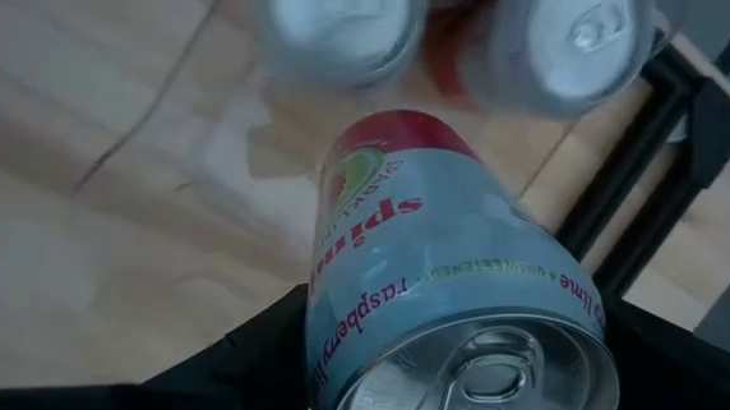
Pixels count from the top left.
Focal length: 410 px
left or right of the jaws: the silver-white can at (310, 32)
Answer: left
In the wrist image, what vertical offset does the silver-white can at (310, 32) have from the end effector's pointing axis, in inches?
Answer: 2.9 up
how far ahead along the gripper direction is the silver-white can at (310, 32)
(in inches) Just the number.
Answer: 3.4
